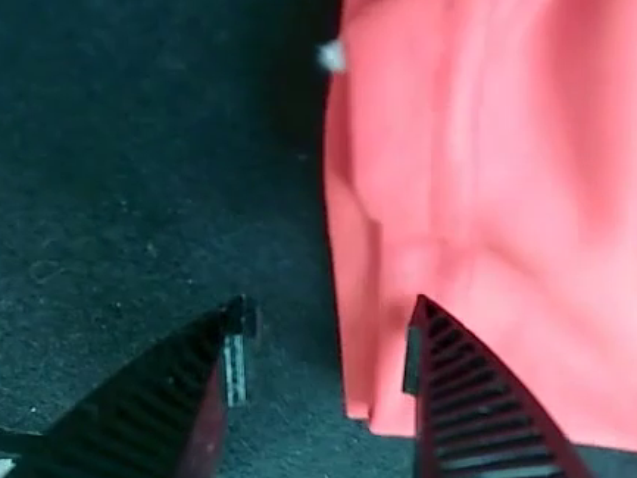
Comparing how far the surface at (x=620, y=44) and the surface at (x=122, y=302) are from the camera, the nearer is the surface at (x=620, y=44).
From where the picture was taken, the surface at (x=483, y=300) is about 139 millimetres away.
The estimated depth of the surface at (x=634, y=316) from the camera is 142 millimetres.
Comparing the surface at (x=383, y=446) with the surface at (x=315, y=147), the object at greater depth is the surface at (x=383, y=446).
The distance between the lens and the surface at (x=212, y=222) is 136 millimetres.
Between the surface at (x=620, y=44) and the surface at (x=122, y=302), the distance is 114 millimetres.
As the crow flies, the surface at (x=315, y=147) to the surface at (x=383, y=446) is 95 millimetres.
